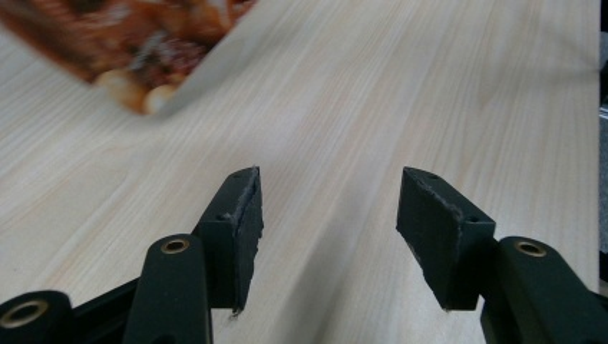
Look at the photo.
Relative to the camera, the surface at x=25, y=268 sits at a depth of 14 centimetres.
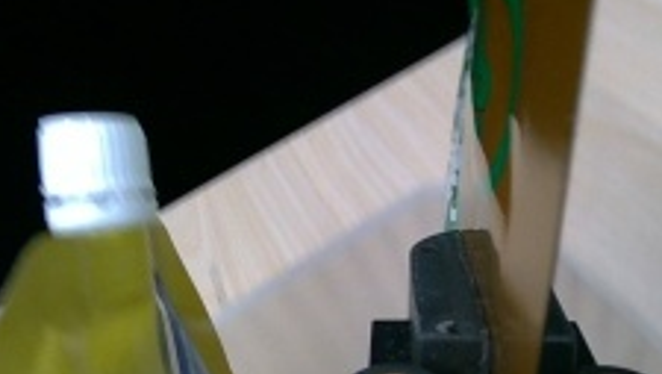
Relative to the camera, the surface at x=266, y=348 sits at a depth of 25 centimetres.
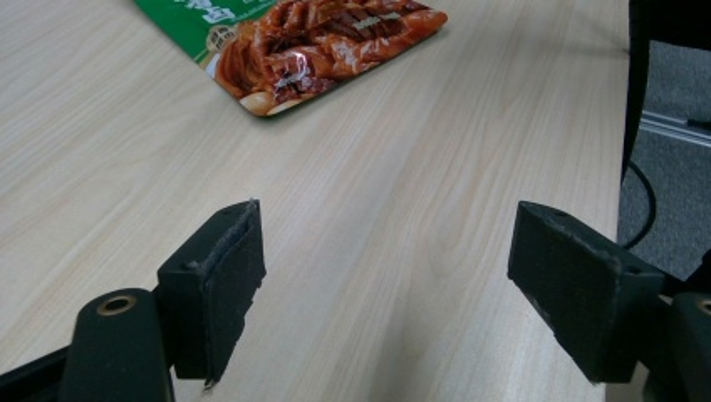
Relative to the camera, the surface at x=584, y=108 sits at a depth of 22 centimetres.
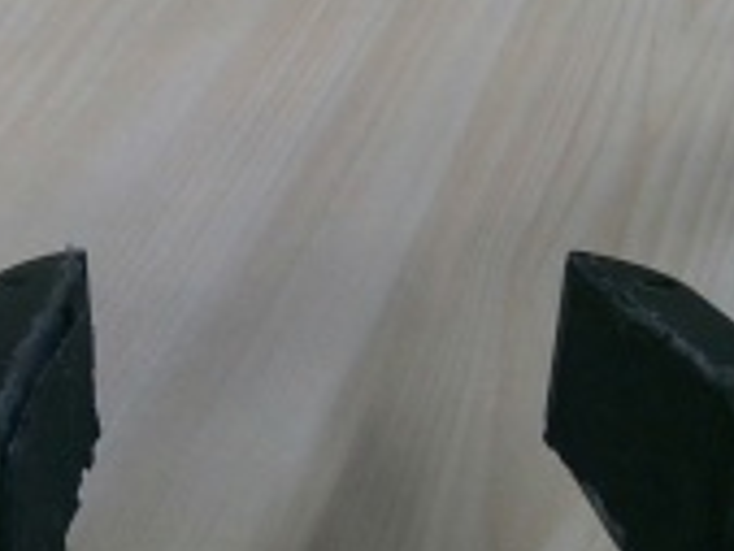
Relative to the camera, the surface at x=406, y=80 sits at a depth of 22 centimetres.
